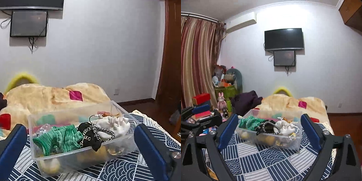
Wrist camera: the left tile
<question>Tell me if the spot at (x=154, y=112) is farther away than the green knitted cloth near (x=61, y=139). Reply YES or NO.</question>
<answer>YES.</answer>
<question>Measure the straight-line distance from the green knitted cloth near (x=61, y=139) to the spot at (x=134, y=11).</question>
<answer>212.8 cm.</answer>
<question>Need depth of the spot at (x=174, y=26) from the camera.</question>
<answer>184.3 cm.</answer>
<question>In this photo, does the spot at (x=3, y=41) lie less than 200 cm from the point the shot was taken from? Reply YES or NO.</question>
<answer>YES.</answer>
